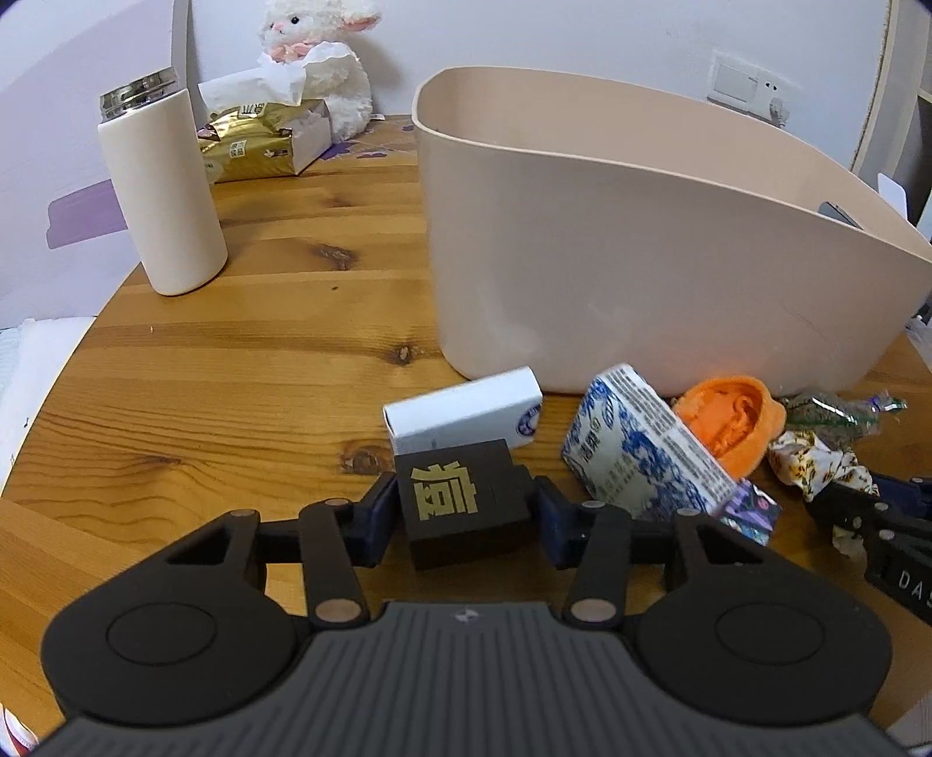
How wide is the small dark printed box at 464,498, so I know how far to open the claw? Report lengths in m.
approx. 0.040 metres

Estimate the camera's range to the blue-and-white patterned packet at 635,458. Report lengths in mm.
approx. 137 millimetres

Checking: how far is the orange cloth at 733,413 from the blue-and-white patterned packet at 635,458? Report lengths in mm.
approx. 62 millimetres

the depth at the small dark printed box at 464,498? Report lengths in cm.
approx. 12.8 centimetres

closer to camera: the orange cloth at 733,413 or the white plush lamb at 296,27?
the orange cloth

